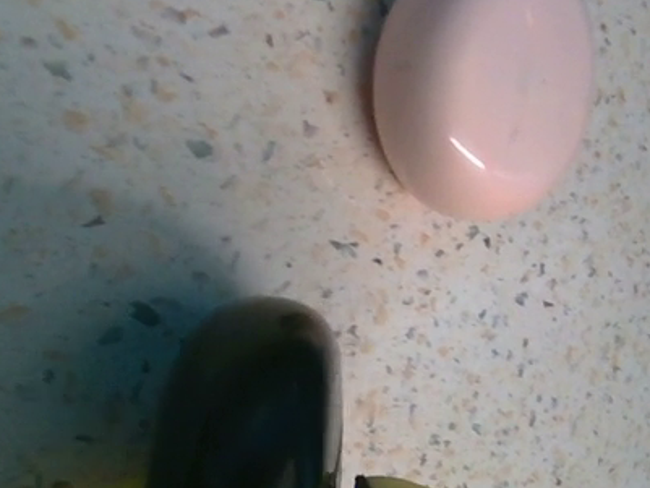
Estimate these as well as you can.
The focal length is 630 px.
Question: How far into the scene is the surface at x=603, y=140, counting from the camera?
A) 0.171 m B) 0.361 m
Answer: A

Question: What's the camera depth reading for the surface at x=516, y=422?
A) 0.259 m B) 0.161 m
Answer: B

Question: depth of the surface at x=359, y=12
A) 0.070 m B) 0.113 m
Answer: B

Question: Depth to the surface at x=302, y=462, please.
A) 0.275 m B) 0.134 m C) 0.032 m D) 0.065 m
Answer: D

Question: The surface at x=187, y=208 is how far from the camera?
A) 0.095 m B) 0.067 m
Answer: A

